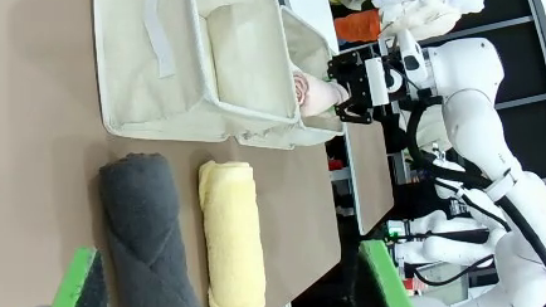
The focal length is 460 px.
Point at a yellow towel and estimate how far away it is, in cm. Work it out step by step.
Pixel: (229, 206)
Edges: (207, 242), (260, 237)
Size in the image = √((260 − 207)² + (242 − 237)²) = 53 px
True size ≈ 7.2 cm
Depth = focal length × true size / size in the image = 460 × 7.2 / 53 = 62.5 cm
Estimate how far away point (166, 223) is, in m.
0.438
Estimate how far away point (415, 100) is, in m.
0.752
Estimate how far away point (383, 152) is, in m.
2.850
